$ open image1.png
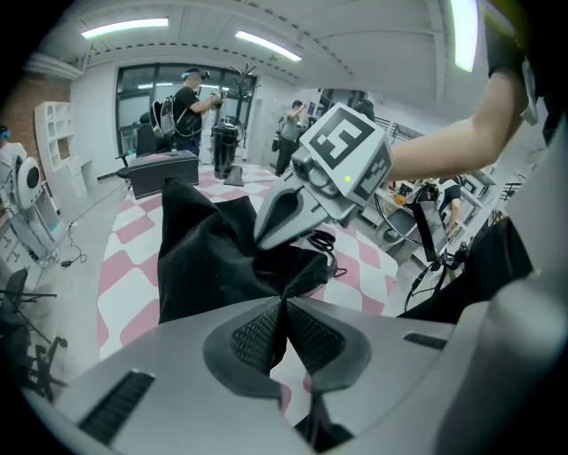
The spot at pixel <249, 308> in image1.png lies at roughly 3 inches from the camera.
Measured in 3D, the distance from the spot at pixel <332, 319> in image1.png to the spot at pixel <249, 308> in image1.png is 2 inches.
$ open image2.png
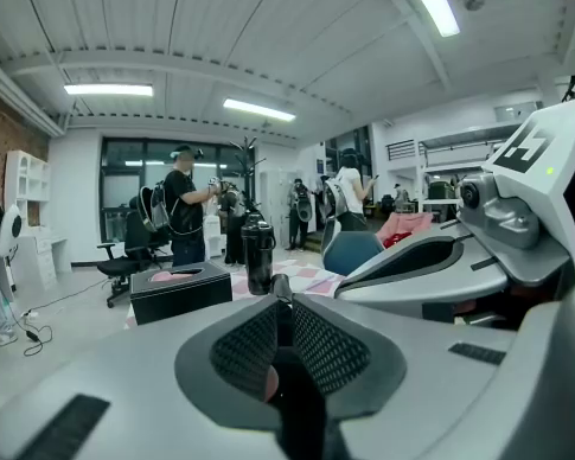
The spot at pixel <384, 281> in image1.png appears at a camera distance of 10 inches.
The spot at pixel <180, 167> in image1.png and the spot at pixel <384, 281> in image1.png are 24 inches apart.
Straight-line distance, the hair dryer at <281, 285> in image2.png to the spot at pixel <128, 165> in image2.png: 169 inches.
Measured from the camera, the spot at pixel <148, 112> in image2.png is 96 inches away.
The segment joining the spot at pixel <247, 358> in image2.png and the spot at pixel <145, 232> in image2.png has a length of 99 inches.
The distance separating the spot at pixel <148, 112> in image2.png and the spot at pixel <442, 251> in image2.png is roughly 166 inches.
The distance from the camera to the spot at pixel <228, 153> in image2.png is 156 inches.
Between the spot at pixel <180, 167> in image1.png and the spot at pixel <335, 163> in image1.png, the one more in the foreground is the spot at pixel <335, 163> in image1.png.
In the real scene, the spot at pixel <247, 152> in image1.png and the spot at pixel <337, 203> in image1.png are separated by 165 inches, point to point.
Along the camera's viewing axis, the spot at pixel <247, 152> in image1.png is 138 inches out.
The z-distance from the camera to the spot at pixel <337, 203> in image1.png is 5 inches.
